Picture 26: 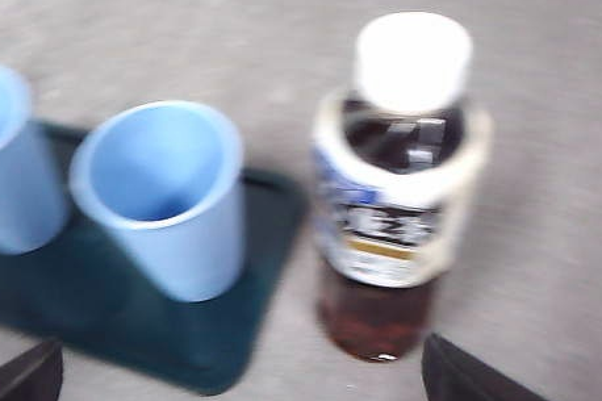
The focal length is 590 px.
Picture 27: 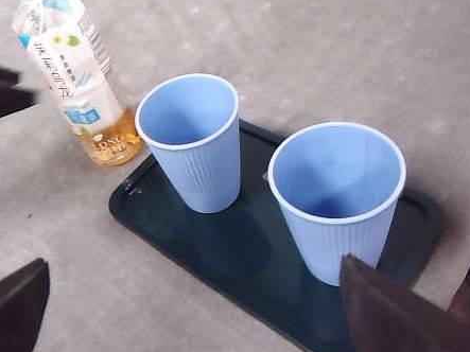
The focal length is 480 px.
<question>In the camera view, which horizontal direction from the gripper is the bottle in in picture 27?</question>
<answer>Left.</answer>
